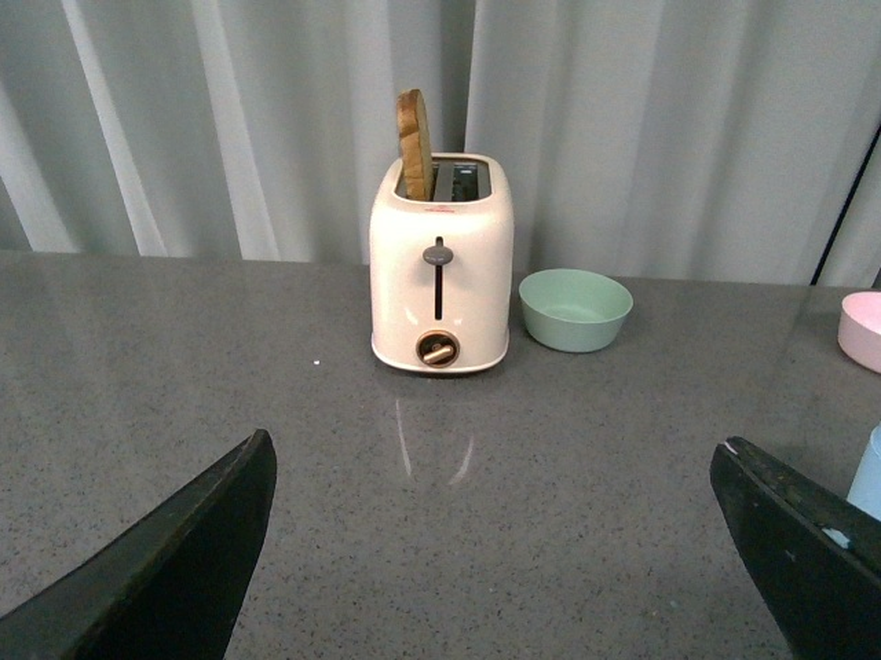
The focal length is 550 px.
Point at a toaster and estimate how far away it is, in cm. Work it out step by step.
Pixel: (442, 253)
Opposite edges: (370, 263), (511, 263)
Size in the image = 511 − 370 = 141 px
Real size ≈ 12.2 cm
Distance from the camera = focal length × real size ÷ size in the image = 550 × 12.2 ÷ 141 = 47.6 cm
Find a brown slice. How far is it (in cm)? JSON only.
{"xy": [410, 106], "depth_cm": 48.7}
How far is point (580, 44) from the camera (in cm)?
59.3
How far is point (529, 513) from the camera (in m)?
0.40
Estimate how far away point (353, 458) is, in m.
0.44
